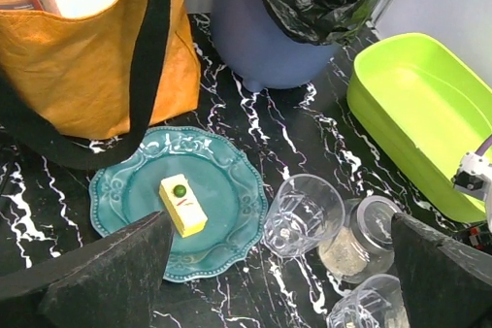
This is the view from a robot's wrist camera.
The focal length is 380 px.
In the frame, the plate at pixel (225, 183) relative to the bag at pixel (104, 75) is on the right.
Sliding the bag at pixel (104, 75) over to the plate at pixel (225, 183) would move it in the image in this vertical direction: down.
